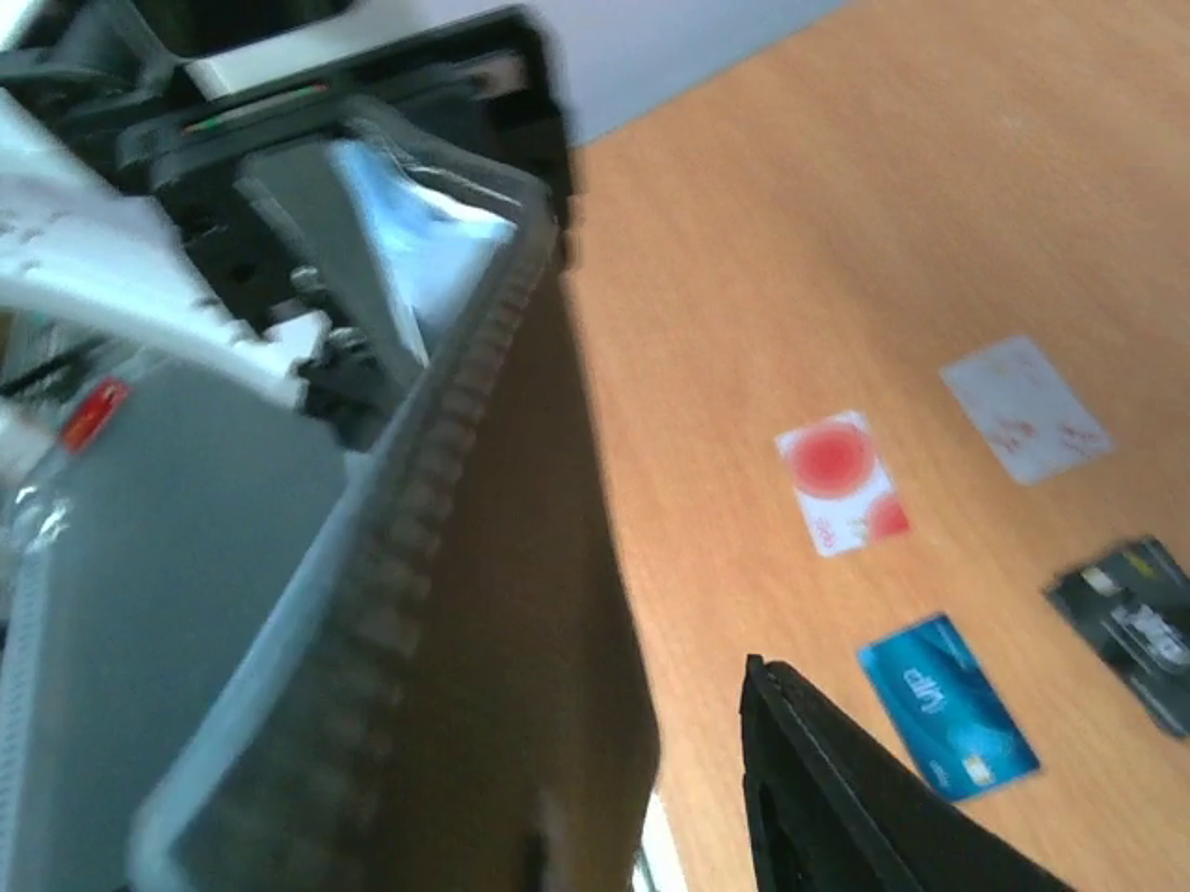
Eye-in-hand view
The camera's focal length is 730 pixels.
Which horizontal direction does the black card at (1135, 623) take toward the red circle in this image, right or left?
Left.
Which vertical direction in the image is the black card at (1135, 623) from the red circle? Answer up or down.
Down.
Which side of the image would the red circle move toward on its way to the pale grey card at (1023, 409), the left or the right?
Right.
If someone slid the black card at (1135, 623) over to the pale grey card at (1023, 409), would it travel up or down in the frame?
Up.
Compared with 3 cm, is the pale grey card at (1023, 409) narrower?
No.
